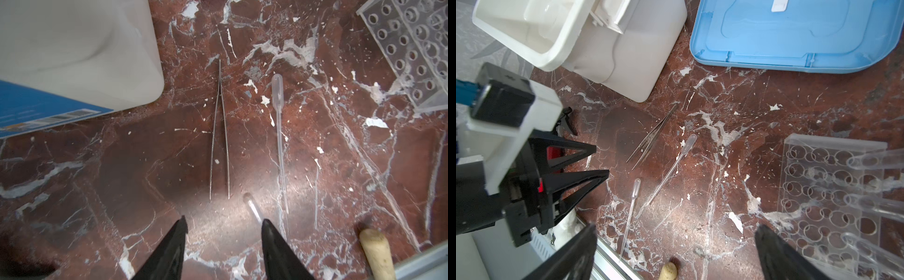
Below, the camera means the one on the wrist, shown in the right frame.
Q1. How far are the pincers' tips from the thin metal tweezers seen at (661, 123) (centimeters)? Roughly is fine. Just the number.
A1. 21

